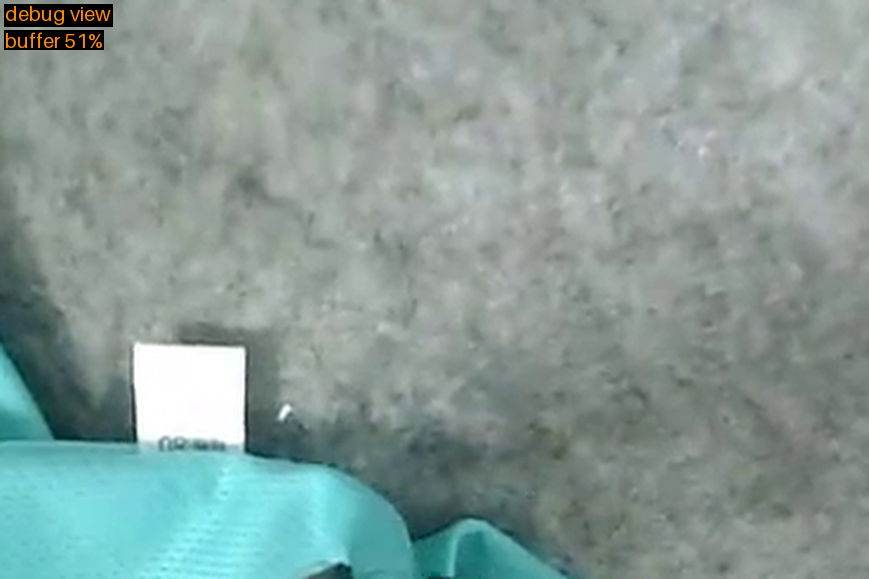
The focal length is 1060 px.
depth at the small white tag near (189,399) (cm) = 13
